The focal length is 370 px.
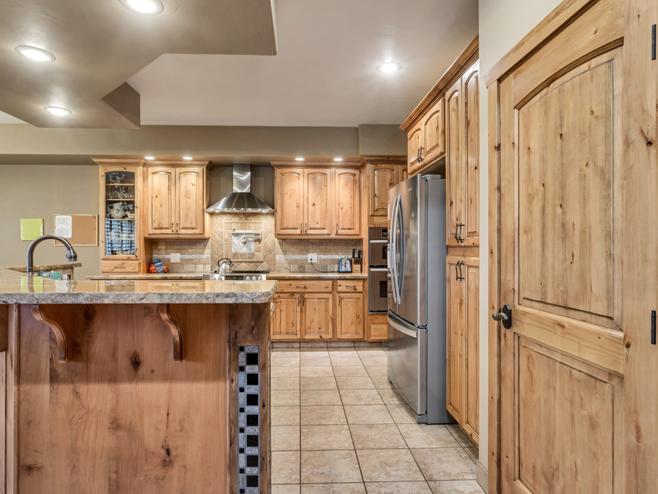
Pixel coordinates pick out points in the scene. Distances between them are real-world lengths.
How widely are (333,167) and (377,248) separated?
120cm

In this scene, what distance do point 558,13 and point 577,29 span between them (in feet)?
0.38

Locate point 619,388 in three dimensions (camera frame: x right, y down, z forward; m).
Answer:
(0.84, 0.41, 1.10)

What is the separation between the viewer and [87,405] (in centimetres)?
143

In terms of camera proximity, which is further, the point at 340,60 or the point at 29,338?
the point at 340,60

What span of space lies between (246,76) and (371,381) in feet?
9.86

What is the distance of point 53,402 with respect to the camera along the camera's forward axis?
1.43 meters

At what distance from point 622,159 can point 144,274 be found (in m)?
4.72

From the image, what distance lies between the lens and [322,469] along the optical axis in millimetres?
2032

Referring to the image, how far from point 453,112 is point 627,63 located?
4.55 feet

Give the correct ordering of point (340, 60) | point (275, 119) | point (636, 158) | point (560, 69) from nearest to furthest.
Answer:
point (636, 158) → point (560, 69) → point (340, 60) → point (275, 119)

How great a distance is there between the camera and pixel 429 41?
276 cm

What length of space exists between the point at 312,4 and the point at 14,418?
8.58 feet

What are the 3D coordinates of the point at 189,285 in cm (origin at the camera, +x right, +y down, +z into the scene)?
(-56, 15, 143)

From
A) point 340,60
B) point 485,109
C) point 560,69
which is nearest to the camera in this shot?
point 560,69

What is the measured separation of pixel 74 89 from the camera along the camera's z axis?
247 cm

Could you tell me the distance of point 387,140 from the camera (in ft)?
14.7

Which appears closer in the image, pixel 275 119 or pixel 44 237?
pixel 44 237

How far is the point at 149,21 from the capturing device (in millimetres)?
1752

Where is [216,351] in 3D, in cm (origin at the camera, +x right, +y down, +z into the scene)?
(-45, 41, 143)

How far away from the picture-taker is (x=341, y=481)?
1929 millimetres

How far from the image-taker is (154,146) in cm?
439

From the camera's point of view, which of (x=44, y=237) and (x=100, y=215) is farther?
(x=100, y=215)
